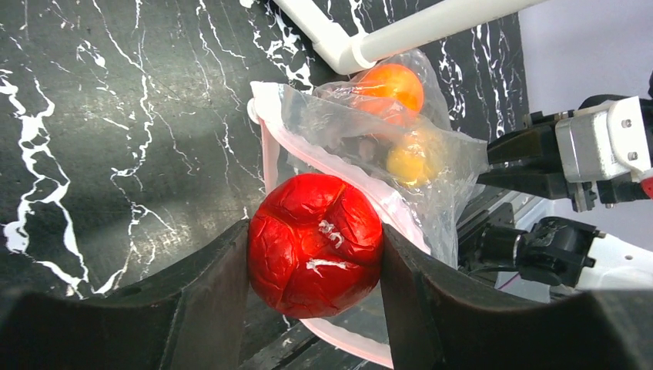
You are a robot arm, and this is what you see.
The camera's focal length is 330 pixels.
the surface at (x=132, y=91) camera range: 10 in.
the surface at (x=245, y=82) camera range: 12 in.
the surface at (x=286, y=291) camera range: 5 in.
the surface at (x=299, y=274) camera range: 5 in.
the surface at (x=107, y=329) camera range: 2 in.
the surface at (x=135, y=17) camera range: 10 in.
